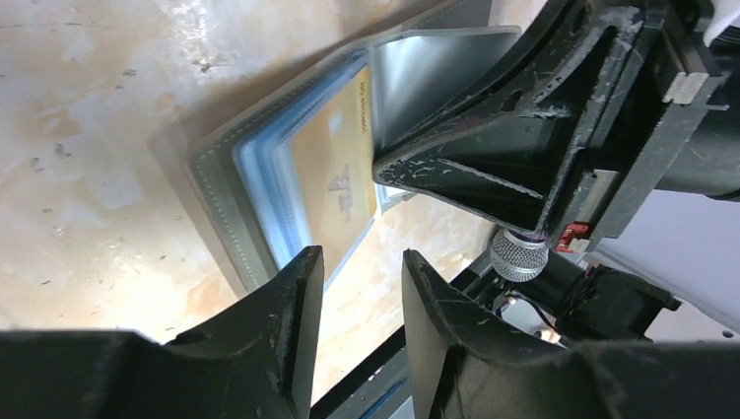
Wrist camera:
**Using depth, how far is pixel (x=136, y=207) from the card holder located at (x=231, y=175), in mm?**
32mm.

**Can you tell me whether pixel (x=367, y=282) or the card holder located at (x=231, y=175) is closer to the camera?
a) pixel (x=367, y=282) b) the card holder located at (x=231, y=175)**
b) the card holder located at (x=231, y=175)

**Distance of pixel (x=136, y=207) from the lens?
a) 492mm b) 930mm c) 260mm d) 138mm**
d) 138mm

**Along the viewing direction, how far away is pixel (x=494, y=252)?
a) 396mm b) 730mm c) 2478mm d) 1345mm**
a) 396mm

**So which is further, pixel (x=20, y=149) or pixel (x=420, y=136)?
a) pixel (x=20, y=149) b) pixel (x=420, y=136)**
b) pixel (x=420, y=136)

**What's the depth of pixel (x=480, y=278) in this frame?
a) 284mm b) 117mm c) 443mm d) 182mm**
c) 443mm

